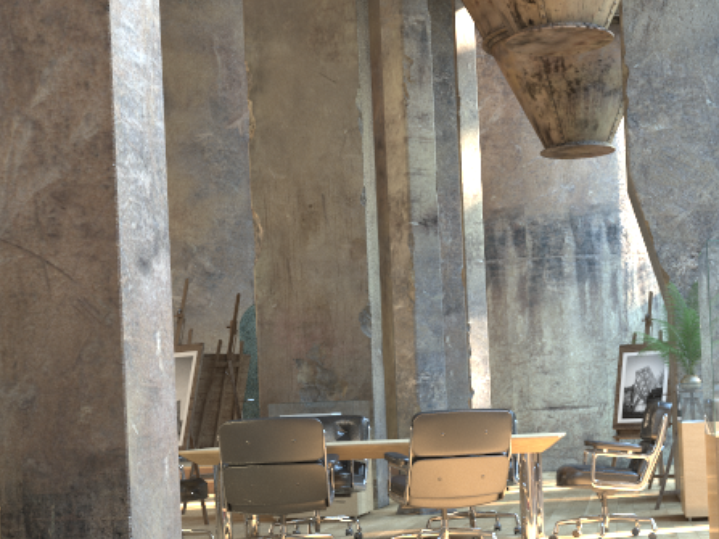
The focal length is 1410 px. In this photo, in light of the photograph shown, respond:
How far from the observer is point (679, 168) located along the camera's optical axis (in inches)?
485

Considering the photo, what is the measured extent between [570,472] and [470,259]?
328 inches

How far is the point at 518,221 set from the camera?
64.0 ft

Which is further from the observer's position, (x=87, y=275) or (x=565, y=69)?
(x=565, y=69)

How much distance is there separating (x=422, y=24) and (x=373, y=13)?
893cm

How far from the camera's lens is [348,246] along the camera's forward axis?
43.7 feet

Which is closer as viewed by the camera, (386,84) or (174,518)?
(174,518)

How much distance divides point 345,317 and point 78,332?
6978 millimetres

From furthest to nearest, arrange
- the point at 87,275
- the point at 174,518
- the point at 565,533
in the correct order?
the point at 565,533
the point at 174,518
the point at 87,275

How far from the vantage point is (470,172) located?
17.1 metres

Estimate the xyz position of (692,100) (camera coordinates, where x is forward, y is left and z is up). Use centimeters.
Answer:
(1235, -290, 146)

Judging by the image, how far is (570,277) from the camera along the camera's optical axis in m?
19.4

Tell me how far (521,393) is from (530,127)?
3.65 m

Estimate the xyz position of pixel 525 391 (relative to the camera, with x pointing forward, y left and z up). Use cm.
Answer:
(1929, -228, -168)

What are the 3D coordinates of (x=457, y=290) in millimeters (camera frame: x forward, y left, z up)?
(14183, -986, -214)

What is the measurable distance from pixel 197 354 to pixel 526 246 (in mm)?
8593

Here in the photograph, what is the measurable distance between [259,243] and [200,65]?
7906 mm

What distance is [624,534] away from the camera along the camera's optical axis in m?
9.27

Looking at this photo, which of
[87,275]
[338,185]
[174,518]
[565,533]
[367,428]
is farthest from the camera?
[338,185]

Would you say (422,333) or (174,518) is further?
(422,333)

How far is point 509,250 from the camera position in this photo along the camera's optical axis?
19530mm

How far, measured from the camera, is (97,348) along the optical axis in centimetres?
635

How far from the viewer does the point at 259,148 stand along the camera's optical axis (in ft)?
44.5
